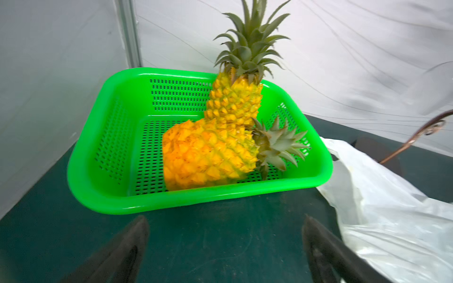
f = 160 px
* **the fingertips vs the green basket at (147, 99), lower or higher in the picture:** Lower.
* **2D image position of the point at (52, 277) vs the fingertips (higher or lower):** Lower.
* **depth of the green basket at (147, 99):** 0.341m.
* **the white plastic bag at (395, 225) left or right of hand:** Right.
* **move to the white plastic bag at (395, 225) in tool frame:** 0.253m right, 0.127m down, 0.090m forward.
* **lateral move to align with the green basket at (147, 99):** 0.164m left.
